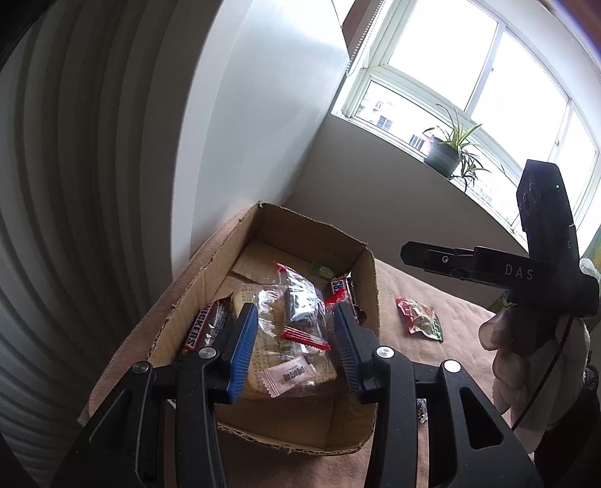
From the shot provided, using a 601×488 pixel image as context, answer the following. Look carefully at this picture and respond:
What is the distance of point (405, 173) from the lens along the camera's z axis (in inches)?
26.75

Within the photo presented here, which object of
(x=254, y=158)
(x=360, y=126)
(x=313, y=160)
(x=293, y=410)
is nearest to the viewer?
(x=293, y=410)

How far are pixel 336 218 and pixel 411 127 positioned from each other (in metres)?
0.971

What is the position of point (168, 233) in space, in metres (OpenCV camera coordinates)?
(-0.106, -0.014, 0.172)

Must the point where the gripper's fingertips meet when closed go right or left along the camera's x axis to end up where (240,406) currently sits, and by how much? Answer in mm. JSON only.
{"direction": "left", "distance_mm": 47}

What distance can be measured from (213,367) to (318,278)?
0.818 feet

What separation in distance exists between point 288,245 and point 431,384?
0.916 feet

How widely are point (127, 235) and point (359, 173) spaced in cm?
69.8

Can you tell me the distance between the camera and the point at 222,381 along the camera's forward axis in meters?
0.068

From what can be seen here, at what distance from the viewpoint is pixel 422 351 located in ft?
0.916

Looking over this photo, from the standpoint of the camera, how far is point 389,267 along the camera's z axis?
41.4 centimetres

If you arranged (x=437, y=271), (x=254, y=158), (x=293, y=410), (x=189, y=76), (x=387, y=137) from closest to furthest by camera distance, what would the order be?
1. (x=189, y=76)
2. (x=437, y=271)
3. (x=293, y=410)
4. (x=254, y=158)
5. (x=387, y=137)

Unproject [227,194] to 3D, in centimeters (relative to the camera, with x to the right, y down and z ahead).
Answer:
(-8.7, -7.0, 27.8)

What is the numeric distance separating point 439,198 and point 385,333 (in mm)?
625

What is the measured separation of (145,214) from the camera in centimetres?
17.0

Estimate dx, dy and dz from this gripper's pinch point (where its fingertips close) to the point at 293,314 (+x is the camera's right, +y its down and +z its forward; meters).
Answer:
(-0.002, 0.018, 0.051)

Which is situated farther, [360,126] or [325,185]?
[325,185]

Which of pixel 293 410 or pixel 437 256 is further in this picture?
pixel 293 410

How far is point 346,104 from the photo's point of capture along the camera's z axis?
3.866 ft

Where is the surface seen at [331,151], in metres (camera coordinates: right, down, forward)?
(0.116, -0.324, 0.713)

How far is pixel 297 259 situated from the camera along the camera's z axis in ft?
1.080

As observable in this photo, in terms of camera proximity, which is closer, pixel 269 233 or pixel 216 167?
pixel 216 167

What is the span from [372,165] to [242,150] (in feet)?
1.868

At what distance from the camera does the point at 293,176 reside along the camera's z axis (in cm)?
67.4

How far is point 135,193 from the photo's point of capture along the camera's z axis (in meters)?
0.162

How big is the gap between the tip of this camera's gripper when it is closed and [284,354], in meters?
0.064

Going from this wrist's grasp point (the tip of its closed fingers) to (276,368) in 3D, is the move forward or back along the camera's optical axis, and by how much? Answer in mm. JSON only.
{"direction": "forward", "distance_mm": 26}
